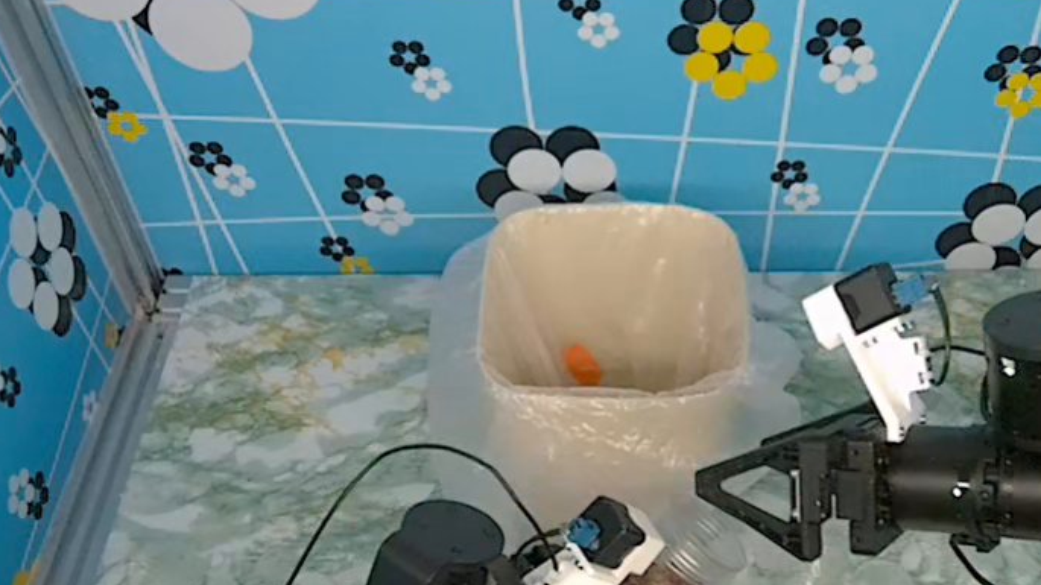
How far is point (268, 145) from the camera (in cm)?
112.6
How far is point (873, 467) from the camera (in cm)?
56.5
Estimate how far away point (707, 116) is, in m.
1.110
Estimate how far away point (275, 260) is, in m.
1.263
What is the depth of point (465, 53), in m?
1.061
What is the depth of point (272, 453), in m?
1.091
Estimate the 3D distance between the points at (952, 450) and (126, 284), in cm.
98.2
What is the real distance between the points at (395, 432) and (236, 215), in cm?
31.8
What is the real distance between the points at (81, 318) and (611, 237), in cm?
58.9
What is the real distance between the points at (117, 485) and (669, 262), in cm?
58.0
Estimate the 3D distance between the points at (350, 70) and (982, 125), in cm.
62.4
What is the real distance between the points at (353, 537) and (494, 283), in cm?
30.1
